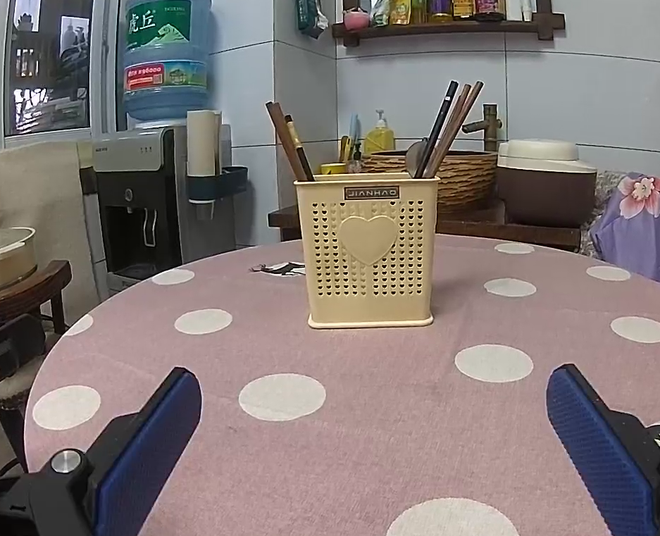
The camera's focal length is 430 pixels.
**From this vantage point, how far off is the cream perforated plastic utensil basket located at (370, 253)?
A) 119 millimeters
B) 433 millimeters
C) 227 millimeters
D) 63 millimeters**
B) 433 millimeters

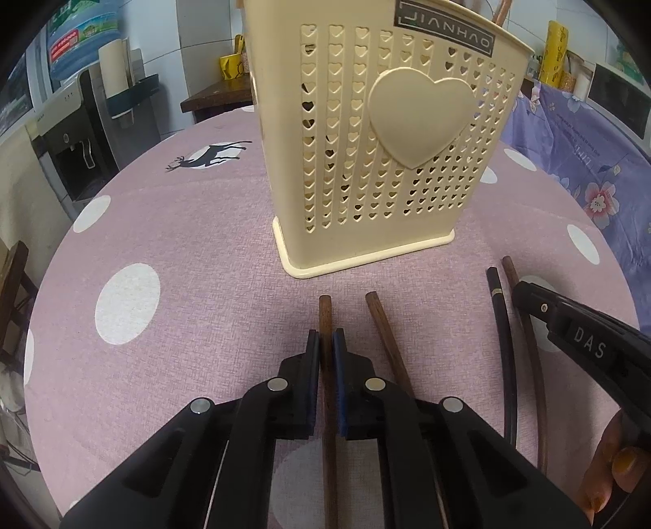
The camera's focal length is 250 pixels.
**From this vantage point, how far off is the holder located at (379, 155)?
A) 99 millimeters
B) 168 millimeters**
A) 99 millimeters

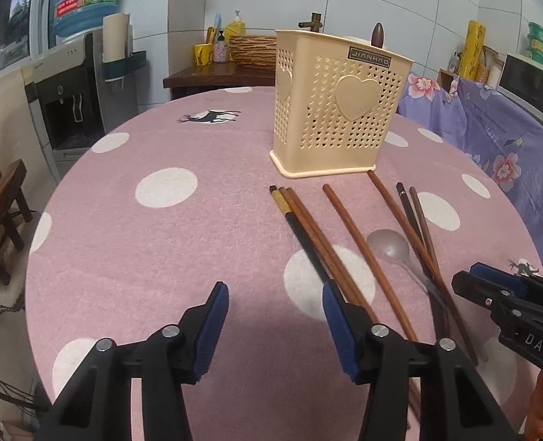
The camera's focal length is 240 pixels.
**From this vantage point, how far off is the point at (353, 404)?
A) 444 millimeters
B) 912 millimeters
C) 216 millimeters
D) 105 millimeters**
D) 105 millimeters

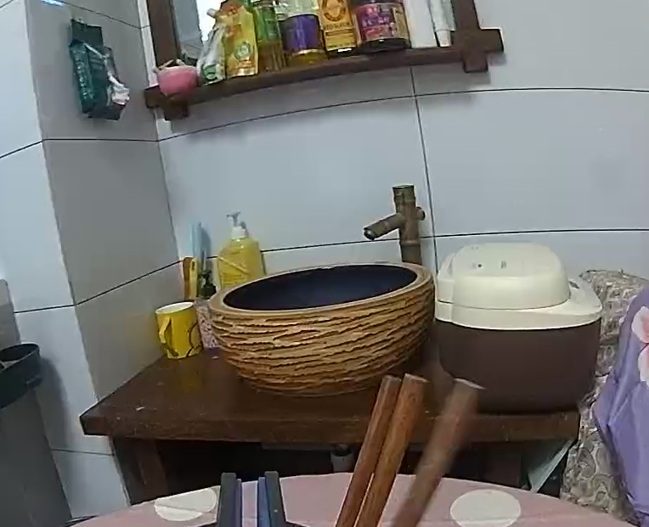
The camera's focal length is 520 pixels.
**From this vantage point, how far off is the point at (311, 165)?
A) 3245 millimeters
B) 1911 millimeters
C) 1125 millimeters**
C) 1125 millimeters

